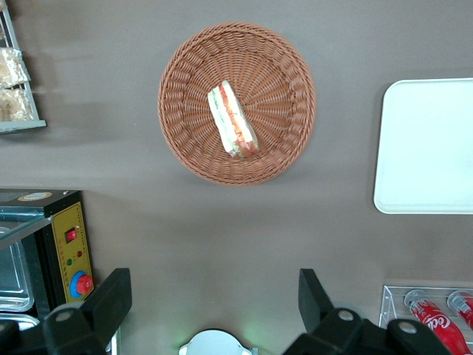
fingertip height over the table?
About 45.3 cm.
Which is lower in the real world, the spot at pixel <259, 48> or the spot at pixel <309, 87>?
The spot at pixel <259, 48>.
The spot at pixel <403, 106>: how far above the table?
About 0.0 cm.
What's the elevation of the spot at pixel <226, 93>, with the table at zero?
About 5.8 cm.
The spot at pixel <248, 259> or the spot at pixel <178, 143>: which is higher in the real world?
The spot at pixel <178, 143>.
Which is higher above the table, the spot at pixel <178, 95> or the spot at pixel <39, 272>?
The spot at pixel <39, 272>.
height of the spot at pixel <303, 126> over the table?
About 4.4 cm.
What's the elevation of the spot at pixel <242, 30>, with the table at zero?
About 5.5 cm.
